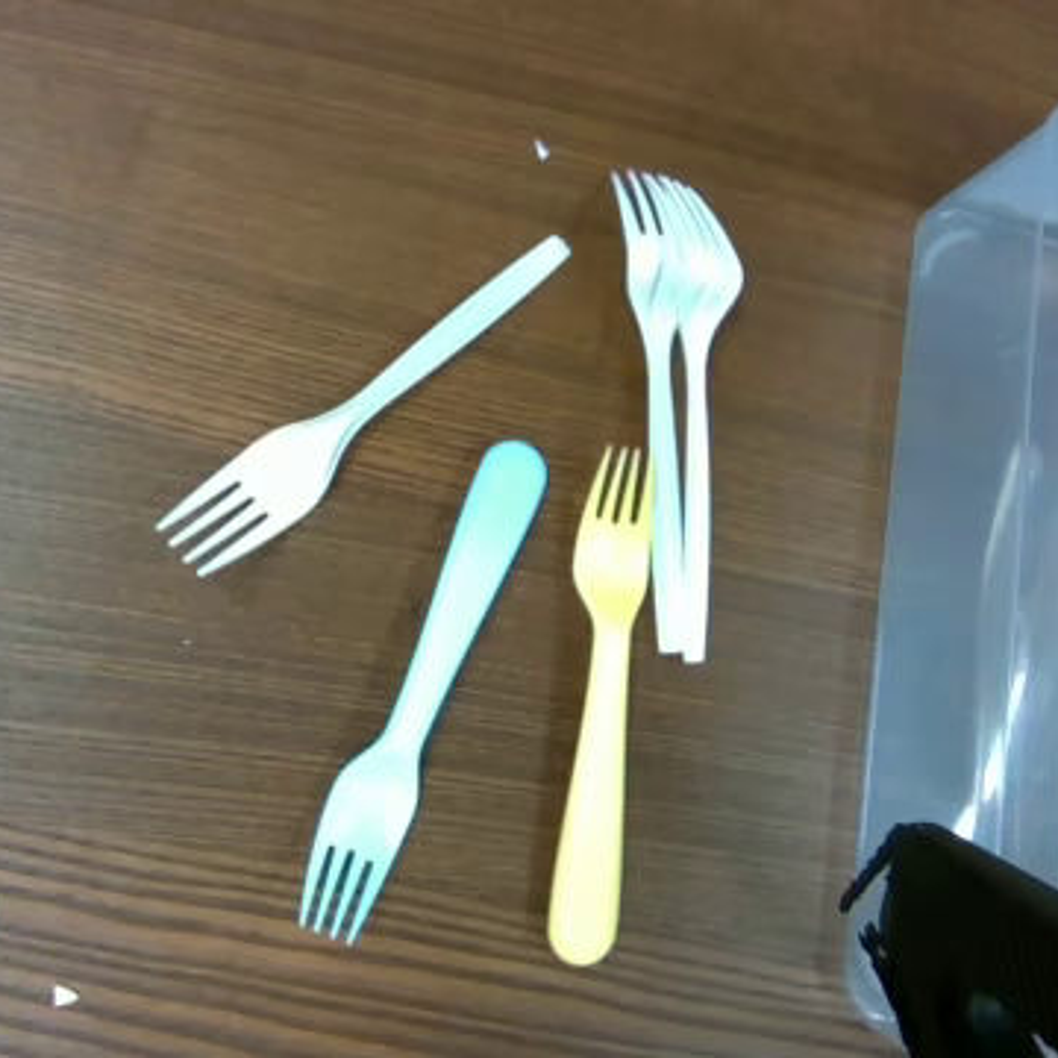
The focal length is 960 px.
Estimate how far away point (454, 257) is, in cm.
31.7
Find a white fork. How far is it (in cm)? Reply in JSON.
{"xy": [265, 489], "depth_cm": 29.0}
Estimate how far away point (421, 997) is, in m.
0.281
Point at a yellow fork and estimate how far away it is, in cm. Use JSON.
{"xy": [618, 518], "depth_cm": 31.2}
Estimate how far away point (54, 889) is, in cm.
26.5
